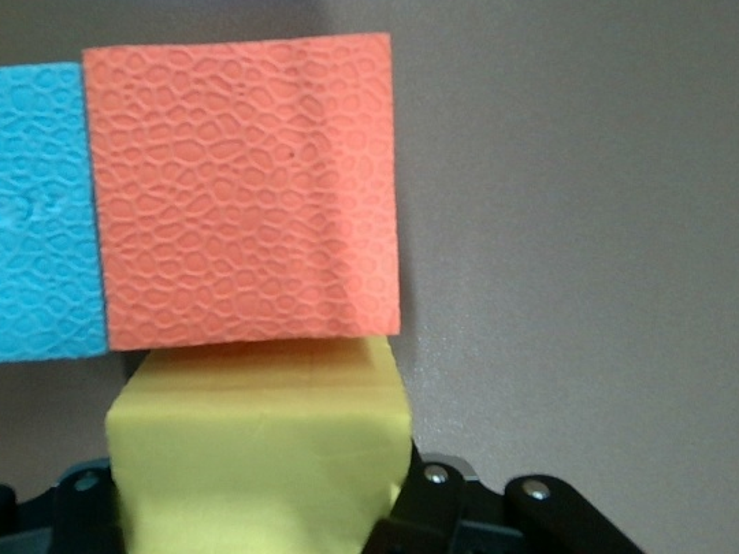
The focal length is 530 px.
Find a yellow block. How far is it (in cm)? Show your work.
Location: (255, 447)
Edges: (110, 445), (409, 445)
Size in the image = 409 - 110 = 299 px
True size ~ 6.1 cm
Distance = focal length * true size / size in the image = 530 * 6.1 / 299 = 10.8 cm
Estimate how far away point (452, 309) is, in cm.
17.2
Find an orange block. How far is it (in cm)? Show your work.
Location: (242, 156)
Edges: (96, 199), (393, 182)
Size in the image = sqrt((393 - 96)**2 + (199 - 182)**2) = 297 px
True size ~ 5.8 cm
Distance = focal length * true size / size in the image = 530 * 5.8 / 297 = 10.4 cm
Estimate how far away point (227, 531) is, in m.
0.112
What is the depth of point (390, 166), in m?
0.104
